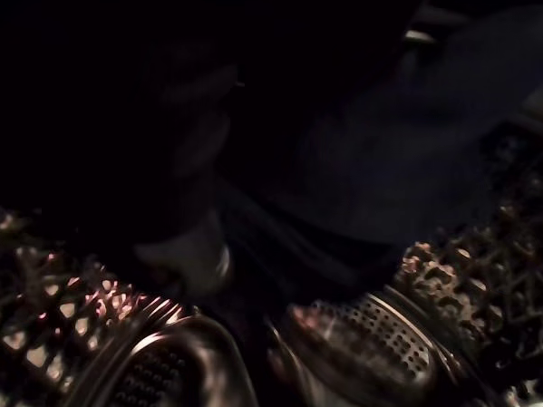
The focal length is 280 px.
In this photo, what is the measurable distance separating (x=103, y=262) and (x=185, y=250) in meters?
0.03

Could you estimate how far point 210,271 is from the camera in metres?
0.12

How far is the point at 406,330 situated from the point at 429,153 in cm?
41.7

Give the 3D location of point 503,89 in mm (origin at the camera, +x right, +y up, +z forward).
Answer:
(90, 44, 116)

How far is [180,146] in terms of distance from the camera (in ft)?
0.25

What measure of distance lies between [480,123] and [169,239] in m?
0.14

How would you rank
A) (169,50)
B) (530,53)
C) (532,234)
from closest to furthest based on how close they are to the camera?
(169,50) < (530,53) < (532,234)

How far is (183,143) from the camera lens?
0.251 ft

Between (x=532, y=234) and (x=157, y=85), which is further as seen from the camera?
(x=532, y=234)

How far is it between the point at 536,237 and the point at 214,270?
0.30 meters

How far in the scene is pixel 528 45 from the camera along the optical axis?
9.2 centimetres

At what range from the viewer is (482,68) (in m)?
0.10

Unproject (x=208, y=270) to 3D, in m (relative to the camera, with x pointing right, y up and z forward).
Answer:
(-0.026, -0.028, 0.117)

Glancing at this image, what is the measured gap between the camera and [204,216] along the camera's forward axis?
101 millimetres

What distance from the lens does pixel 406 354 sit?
427 millimetres

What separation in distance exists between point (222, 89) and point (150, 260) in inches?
2.69

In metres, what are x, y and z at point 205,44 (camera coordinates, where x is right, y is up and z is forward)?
(-0.014, 0.034, 0.062)

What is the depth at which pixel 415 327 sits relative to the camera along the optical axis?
1.440ft

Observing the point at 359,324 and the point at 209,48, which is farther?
the point at 359,324

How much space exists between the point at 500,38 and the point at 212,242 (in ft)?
0.38

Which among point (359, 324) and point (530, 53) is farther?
point (359, 324)

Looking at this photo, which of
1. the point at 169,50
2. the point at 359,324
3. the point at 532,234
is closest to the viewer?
the point at 169,50

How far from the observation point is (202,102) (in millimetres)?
72
